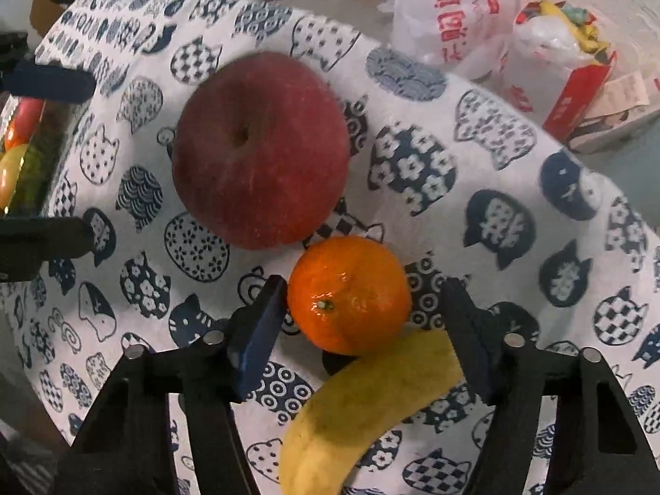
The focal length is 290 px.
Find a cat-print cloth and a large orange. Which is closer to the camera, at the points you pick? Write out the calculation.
Cat-print cloth: pixel (460, 184), depth ≈ 12.9 cm
Large orange: pixel (348, 290), depth ≈ 9.1 cm
Compare the depths: 9.1 < 12.9
Answer: large orange
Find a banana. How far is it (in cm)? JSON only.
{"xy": [385, 386], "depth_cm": 9.9}
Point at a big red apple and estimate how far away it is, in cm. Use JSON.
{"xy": [260, 144], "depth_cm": 7.9}
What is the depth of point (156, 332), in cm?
12.5
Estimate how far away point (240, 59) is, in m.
0.086
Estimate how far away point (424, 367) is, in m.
0.103
